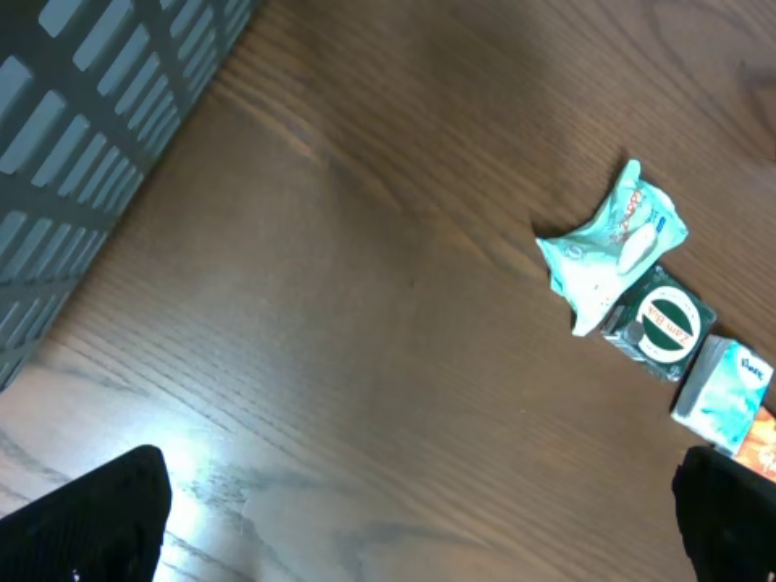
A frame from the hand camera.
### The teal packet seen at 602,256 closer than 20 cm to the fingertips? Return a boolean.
false

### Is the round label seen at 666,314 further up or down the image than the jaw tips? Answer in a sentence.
The round label seen at 666,314 is further up in the image.

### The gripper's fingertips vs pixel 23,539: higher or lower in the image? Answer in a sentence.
The gripper's fingertips are higher in the image.

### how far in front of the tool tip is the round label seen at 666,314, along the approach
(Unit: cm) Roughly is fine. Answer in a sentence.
Along where the gripper points, the separation between its tips and the round label seen at 666,314 is 27 cm.

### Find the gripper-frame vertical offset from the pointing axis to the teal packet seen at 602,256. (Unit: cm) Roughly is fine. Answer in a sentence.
In the gripper's frame, the vertical correction needed to align with the teal packet seen at 602,256 is 6 cm down.

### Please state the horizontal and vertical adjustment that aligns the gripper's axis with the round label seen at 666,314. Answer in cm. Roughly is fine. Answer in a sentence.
The in-plane displacement from the gripper axis to the round label seen at 666,314 amounts to 18 cm to the right and 11 cm down.

